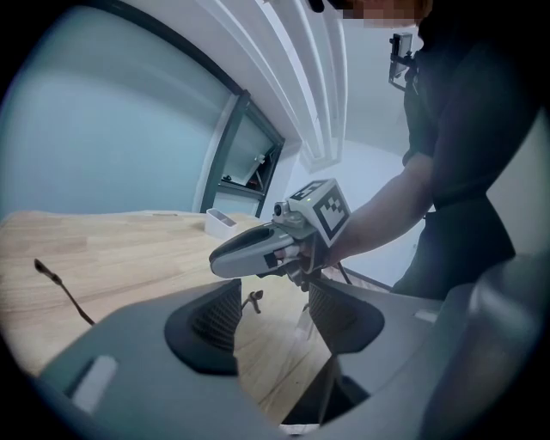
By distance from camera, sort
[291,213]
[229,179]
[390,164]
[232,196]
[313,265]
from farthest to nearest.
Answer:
1. [390,164]
2. [229,179]
3. [232,196]
4. [291,213]
5. [313,265]

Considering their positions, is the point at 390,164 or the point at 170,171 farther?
the point at 390,164

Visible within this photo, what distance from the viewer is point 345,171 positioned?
7.469ft

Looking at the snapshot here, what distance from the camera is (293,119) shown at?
1244 millimetres

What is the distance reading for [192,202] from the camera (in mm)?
1032

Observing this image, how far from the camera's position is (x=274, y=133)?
4.987ft

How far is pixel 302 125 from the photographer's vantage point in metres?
1.484

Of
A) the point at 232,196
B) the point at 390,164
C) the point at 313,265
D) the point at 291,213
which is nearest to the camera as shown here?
the point at 313,265

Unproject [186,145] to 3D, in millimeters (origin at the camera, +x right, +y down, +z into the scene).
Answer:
(-660, -541, 791)

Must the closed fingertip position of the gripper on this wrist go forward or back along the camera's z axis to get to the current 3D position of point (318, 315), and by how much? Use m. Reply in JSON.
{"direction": "back", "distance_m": 0.030}

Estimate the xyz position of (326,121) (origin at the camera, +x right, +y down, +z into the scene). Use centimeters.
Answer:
(64.3, -117.6, 130.8)

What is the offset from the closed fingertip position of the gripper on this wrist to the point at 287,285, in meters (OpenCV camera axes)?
(0.030, 0.148, 0.242)

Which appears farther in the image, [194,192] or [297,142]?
[297,142]

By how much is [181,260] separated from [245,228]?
46.6 cm

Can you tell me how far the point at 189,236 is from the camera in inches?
16.61

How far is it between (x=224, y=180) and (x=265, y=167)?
0.645m

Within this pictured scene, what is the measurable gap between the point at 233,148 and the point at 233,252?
4.927ft

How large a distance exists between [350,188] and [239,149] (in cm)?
206.5

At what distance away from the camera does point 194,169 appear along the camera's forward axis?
93.5cm

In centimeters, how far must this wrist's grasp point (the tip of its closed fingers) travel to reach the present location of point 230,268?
6.6

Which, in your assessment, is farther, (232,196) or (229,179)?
(229,179)

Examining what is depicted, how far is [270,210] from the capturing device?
6.147ft

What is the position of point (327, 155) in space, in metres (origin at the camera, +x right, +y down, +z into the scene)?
(1.044, -1.220, 2.285)

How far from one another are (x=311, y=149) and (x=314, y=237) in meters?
2.521

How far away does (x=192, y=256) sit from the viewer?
327 mm

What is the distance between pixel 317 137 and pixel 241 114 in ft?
4.247

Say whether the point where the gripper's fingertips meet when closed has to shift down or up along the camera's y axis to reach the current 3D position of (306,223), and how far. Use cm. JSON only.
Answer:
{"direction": "up", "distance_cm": 4.6}
